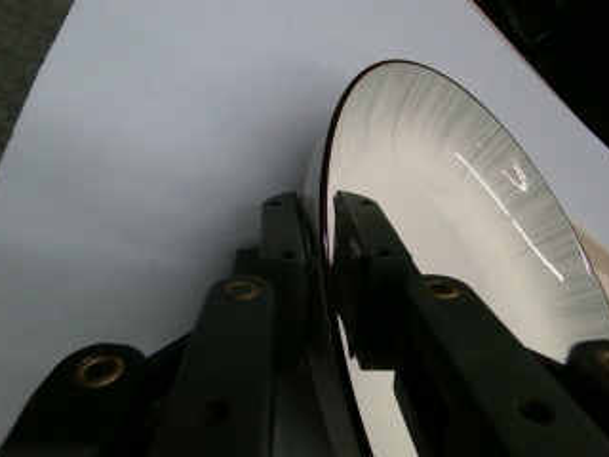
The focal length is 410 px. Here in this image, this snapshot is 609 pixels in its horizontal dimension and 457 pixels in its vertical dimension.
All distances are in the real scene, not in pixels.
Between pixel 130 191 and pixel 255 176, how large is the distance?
0.131 feet

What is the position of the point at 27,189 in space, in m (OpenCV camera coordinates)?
(-0.057, -0.008, 0.082)

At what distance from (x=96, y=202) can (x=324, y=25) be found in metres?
0.135

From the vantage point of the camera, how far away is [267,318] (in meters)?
0.066

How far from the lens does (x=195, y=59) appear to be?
0.125 m

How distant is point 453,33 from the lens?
0.972 ft

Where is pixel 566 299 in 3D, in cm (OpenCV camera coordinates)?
(12.4, 3.4, 19.9)

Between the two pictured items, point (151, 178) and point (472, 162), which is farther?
point (472, 162)

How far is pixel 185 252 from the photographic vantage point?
10.2cm

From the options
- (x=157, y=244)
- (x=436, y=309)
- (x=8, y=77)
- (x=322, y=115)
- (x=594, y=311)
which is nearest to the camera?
(x=436, y=309)

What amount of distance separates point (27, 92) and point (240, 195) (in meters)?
0.825

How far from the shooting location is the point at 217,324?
0.064 m

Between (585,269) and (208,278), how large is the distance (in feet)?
0.607

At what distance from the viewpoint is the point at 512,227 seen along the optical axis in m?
0.204

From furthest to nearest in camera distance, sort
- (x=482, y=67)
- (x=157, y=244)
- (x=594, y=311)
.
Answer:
(x=482, y=67)
(x=594, y=311)
(x=157, y=244)

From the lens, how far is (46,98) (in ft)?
0.300

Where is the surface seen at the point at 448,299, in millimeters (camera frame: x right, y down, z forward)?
(24, 12, 71)

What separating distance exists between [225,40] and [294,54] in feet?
0.106

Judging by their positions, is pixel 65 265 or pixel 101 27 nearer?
pixel 65 265

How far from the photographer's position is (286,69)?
0.503ft

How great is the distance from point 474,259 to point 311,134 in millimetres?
102

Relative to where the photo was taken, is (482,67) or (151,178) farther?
(482,67)

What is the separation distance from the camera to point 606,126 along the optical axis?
1.187 metres
